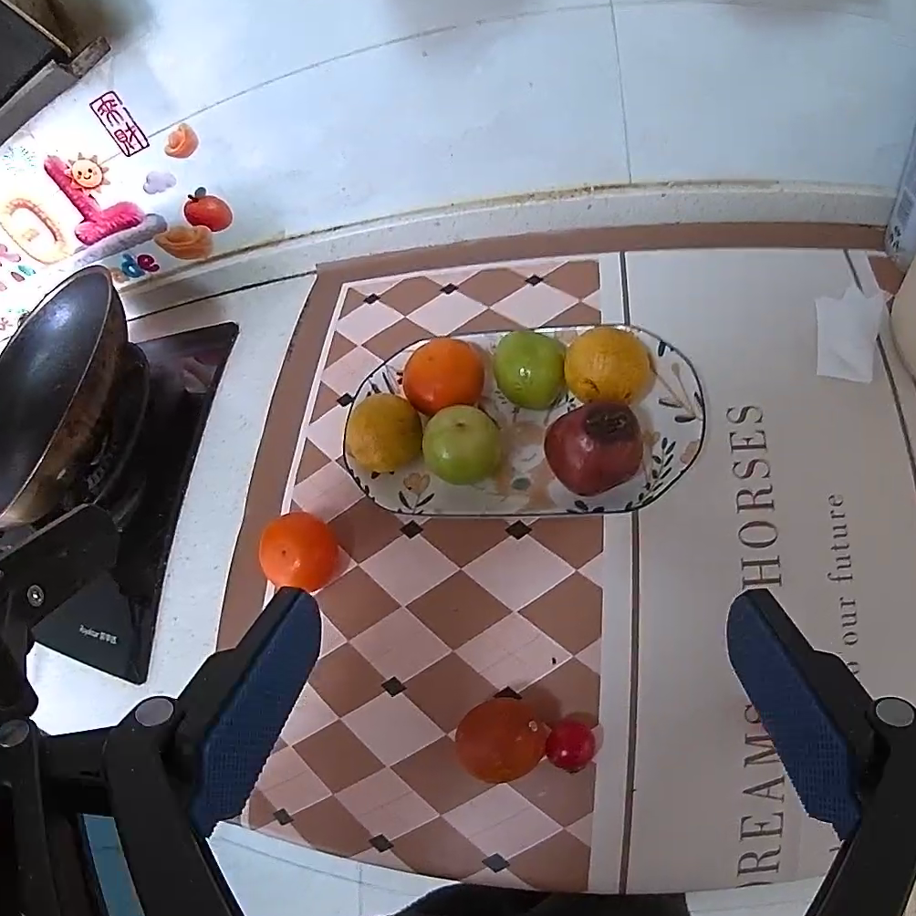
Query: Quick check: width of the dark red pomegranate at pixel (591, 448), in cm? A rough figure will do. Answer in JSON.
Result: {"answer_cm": 6}
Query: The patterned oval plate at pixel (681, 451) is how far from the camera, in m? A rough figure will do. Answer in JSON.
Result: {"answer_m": 0.39}
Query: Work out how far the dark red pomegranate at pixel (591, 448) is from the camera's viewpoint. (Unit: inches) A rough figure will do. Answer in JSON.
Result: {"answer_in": 14}
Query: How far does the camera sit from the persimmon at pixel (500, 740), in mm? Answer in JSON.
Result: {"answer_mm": 295}
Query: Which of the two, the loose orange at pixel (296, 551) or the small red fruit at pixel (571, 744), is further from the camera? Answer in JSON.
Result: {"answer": "loose orange"}
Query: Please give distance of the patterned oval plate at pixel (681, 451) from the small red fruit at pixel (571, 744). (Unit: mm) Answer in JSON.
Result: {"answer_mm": 211}
